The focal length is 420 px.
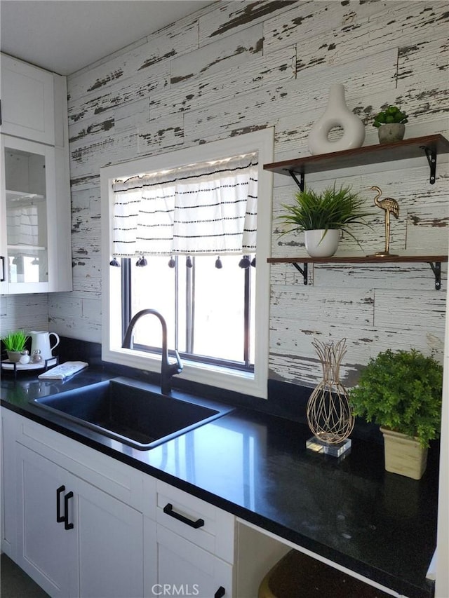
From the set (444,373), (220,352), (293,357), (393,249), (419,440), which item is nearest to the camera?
(444,373)

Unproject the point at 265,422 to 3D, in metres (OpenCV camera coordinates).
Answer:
(0.16, 0.50, 1.67)

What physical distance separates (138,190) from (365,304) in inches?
54.3

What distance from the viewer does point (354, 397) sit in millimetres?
1283

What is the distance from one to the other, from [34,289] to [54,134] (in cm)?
95

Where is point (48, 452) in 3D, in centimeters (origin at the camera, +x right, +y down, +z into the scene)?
(-75, 65, 176)

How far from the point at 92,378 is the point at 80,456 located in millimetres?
720

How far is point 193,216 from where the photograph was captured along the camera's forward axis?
2029mm

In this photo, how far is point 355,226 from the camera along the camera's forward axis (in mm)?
1517

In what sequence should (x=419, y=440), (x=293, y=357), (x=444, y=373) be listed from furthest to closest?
(x=293, y=357)
(x=419, y=440)
(x=444, y=373)

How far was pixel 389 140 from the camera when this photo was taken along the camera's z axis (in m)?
1.28

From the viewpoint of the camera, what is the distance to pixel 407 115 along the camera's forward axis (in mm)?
1384

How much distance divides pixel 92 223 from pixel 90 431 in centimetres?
135

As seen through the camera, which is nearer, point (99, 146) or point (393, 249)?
point (393, 249)

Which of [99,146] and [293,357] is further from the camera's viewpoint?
[99,146]

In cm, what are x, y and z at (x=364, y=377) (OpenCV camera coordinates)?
(43, 24, 129)

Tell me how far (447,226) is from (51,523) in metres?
1.90

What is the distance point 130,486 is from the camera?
139cm

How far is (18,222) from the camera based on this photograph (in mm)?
2387

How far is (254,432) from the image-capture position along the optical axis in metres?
1.57

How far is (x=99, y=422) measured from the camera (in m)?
2.17

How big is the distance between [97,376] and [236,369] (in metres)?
0.84
